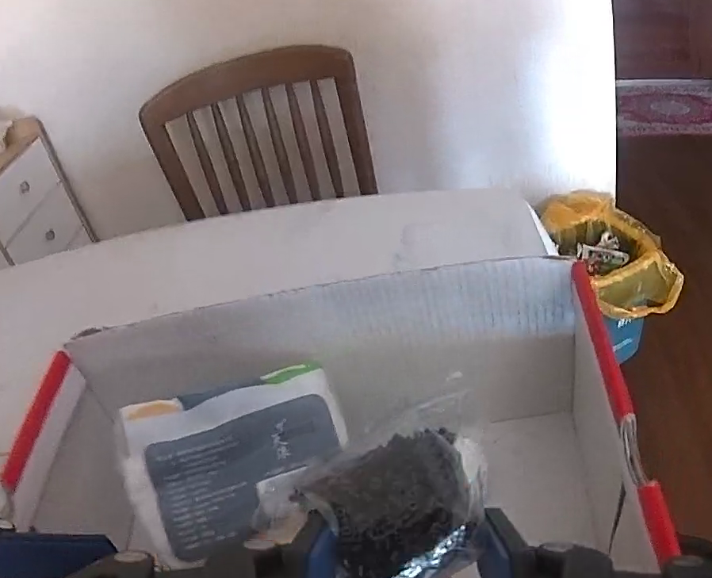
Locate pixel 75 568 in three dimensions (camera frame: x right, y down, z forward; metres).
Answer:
(-0.108, 0.099, 0.185)

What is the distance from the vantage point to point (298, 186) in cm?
126.7

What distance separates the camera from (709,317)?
4.340 ft

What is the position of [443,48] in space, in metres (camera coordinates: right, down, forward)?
(0.163, -0.487, 1.110)

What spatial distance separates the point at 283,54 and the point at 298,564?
1102 mm

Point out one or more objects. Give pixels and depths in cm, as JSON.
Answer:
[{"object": "yellow-lined bin", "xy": [615, 254], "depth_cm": 116.6}]

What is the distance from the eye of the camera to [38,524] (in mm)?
242

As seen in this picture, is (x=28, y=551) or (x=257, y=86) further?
(x=257, y=86)

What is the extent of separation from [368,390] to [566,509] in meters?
0.12

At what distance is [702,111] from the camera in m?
2.21

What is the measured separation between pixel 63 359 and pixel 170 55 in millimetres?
1037

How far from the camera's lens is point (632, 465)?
0.18 metres

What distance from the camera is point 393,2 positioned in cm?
106.2

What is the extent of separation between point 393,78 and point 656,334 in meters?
0.87

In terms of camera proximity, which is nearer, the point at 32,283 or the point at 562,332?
the point at 562,332

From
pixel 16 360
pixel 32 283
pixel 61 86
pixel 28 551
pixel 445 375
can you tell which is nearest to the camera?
pixel 28 551

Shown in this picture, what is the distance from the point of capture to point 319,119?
45.43 inches

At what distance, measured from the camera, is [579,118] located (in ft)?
3.83
